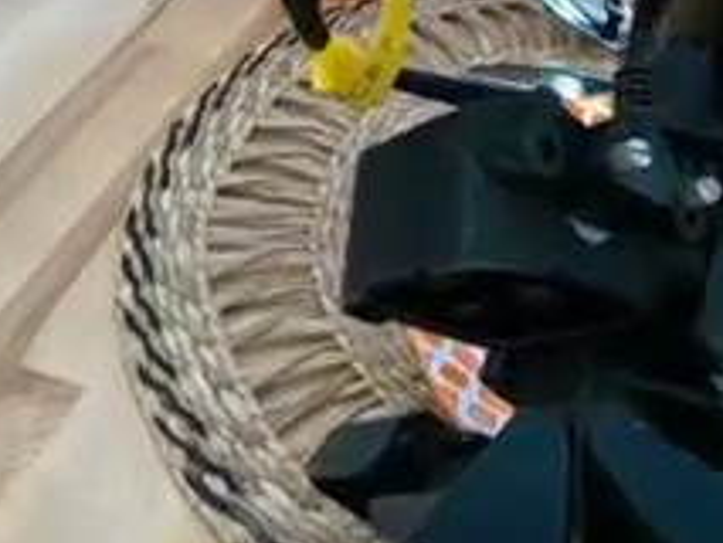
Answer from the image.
Query: From where the camera stands, is the spot at (582, 381) or the spot at (235, 140) closer?
A) the spot at (235, 140)
B) the spot at (582, 381)
Result: B) the spot at (582, 381)
Query: hey which is further back, the spot at (456, 442) or the spot at (103, 391)
A) the spot at (103, 391)
B) the spot at (456, 442)
Result: A) the spot at (103, 391)
Query: Is the spot at (56, 520) at a shallower depth than the spot at (76, 147)?
A) Yes
B) No
Result: A) Yes
Query: Are the camera and the spot at (653, 225) separated by more than 10 in?
A) No
B) Yes
Result: A) No
